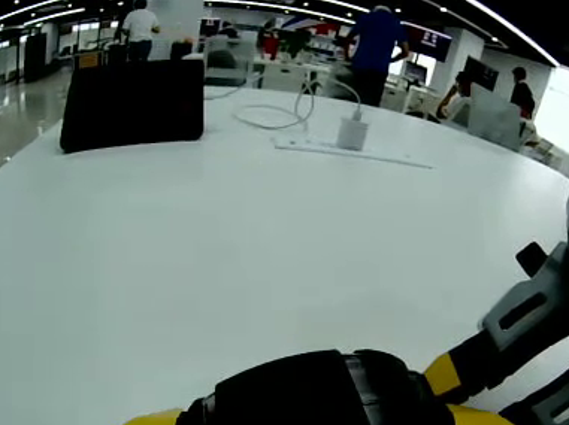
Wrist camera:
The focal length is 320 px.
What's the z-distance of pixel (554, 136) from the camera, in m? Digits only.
4.187
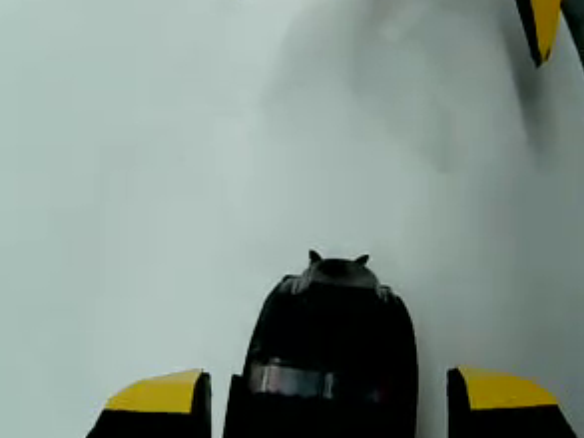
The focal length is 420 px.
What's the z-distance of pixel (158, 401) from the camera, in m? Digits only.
0.091
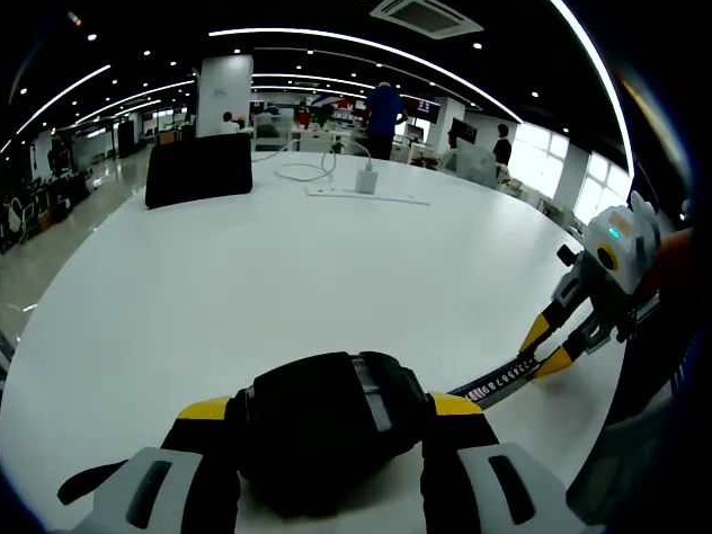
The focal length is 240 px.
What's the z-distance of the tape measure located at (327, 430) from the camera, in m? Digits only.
0.058
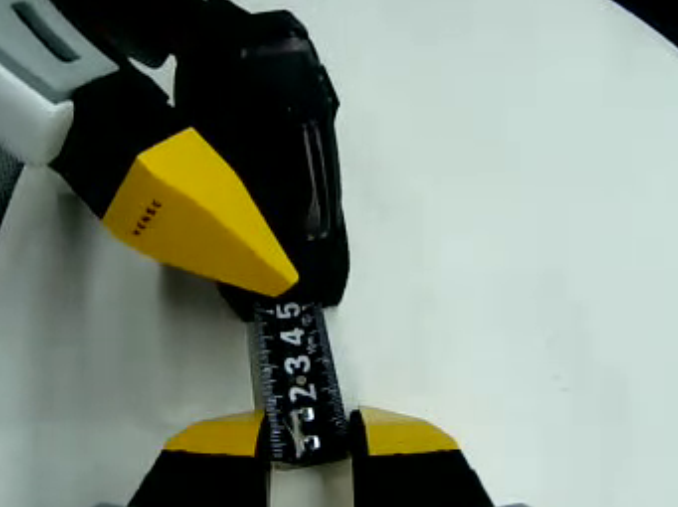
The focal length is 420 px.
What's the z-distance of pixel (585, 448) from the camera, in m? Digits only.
0.121
